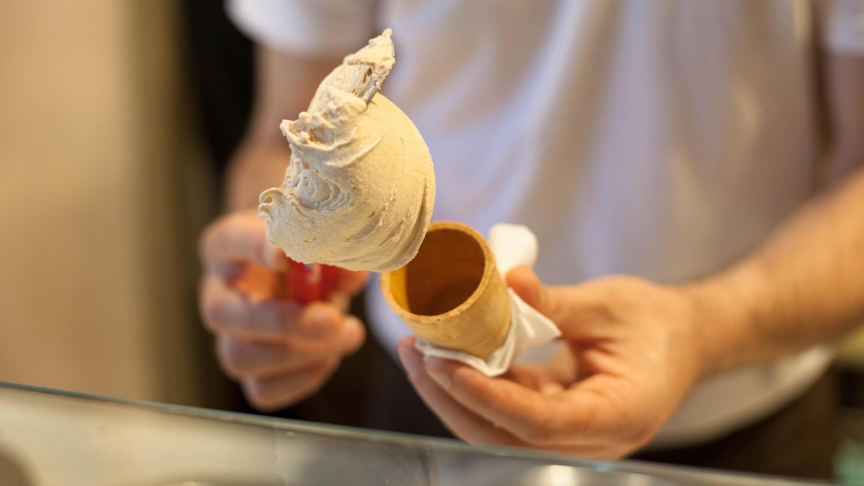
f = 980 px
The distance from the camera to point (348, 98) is 15.6 in.
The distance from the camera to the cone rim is 17.0 in.
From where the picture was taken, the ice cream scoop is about 15.5 in away.
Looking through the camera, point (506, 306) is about 18.2 in away.
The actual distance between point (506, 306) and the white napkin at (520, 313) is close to 0.3 in.
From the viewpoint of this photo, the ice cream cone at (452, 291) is 18.2 in away.
